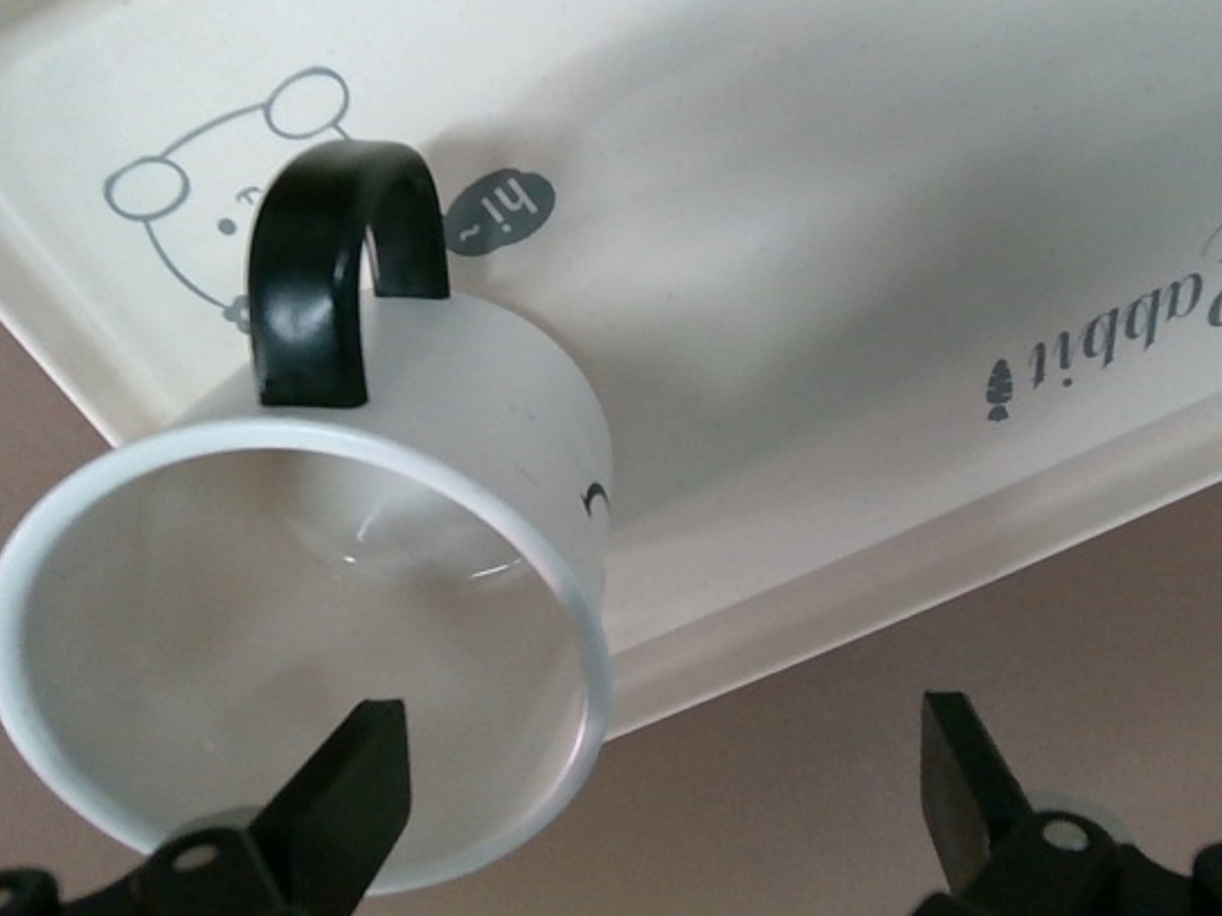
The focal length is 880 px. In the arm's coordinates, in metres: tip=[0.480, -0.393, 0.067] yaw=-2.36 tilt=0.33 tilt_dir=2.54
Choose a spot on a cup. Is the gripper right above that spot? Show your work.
Cup: at (336, 647)
Where the gripper would land: (666, 514)
Error right in the picture ~ -0.076 m
Error up in the picture ~ -0.008 m
Picture right, in the arm's axes = (cos(yaw), sin(yaw)) = (cos(-2.36), sin(-2.36)) = (-0.710, -0.704)
Picture up, in the arm's axes = (-sin(yaw), cos(yaw)) = (0.704, -0.710)
Move = error right * picture right + error up * picture up = -0.076 * (-0.710, -0.704) + (-0.008) * (0.704, -0.710) = (0.048, 0.059) m
Goal = tip + move = (0.480, -0.393) + (0.048, 0.059) = (0.528, -0.334) m
Length of the move = sqrt(0.048**2 + 0.059**2) = 0.076 m
Lined up (within 0.02 m)? 0.076 >= 0.02, so no
